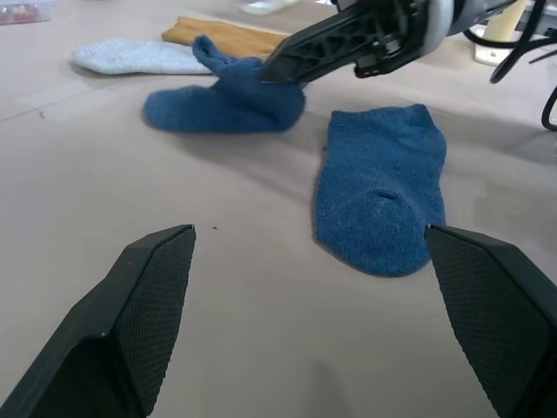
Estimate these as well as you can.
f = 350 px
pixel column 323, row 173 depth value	0.209m.
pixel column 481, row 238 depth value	0.082m.
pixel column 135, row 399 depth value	0.064m.
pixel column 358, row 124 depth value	0.257m.
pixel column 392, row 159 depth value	0.231m.
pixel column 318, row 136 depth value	0.253m.
